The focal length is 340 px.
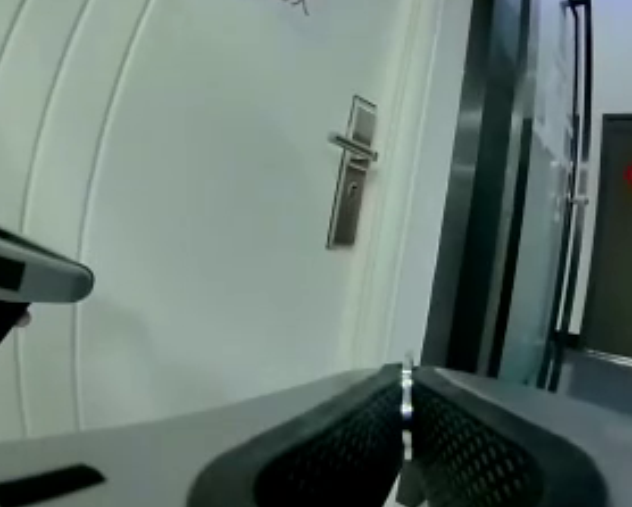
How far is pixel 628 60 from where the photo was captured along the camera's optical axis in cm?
209.9

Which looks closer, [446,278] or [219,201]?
[219,201]

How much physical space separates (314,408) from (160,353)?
20.27 inches

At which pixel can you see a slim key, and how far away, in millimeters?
(408, 383), 104 millimeters

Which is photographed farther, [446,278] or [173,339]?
[446,278]

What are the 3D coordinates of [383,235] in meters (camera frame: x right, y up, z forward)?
(0.147, 0.039, 0.753)

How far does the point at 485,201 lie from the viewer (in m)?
0.863

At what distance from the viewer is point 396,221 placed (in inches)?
29.96

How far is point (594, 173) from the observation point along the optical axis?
242.8cm

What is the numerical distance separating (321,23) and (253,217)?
400mm

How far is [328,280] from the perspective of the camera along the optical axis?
72.6 cm

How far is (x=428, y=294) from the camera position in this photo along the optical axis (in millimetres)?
922

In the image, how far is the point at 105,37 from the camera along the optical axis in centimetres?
39.4

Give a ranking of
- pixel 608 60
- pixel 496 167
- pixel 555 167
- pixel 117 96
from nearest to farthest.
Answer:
pixel 117 96, pixel 496 167, pixel 555 167, pixel 608 60

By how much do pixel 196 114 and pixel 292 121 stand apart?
17.4 cm

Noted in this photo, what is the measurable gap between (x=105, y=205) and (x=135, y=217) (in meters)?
0.044

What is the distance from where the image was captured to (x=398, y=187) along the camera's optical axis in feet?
2.459

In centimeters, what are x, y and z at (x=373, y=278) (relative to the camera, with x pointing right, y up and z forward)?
(12.7, -5.7, 76.0)
